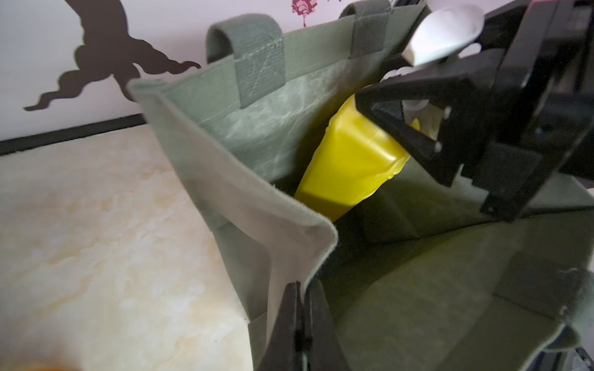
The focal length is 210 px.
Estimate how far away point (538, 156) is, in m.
0.08
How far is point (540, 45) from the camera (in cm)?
8.3
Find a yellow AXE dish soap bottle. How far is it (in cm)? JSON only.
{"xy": [359, 156], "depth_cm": 16.8}
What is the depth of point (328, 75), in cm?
14.9
